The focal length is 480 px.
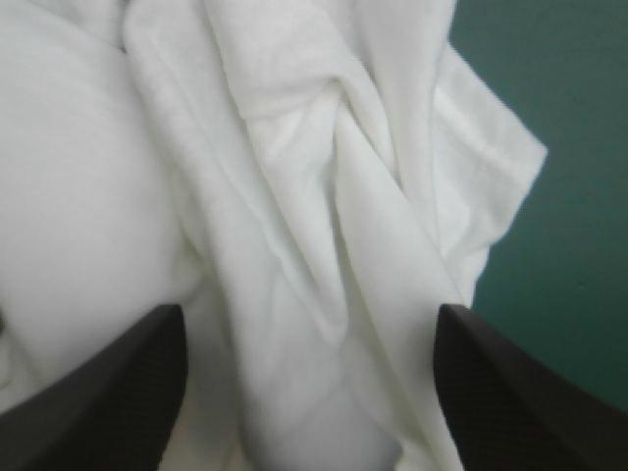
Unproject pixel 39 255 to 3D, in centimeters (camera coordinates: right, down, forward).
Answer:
(-6.7, 1.1, 12.1)

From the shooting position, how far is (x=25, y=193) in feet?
0.401

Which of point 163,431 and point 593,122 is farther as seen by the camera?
point 593,122

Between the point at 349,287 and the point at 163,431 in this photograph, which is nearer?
the point at 163,431

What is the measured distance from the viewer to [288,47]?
13.6 centimetres

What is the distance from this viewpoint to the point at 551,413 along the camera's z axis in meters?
0.073

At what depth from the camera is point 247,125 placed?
0.135m

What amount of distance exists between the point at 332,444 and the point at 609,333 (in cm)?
10.7

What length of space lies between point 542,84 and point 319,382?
0.119 m

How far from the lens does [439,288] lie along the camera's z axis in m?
0.140

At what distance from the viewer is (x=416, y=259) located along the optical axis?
14.2 centimetres

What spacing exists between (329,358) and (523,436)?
0.074 meters

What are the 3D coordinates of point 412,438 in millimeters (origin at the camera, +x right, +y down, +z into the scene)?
(30, 67, 143)

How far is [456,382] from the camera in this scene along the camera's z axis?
10.5 cm

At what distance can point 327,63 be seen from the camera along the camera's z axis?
0.465ft

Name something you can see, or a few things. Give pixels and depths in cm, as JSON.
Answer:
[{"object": "T-shirt", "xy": [295, 196], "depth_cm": 14.4}]

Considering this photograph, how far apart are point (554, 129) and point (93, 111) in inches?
5.64
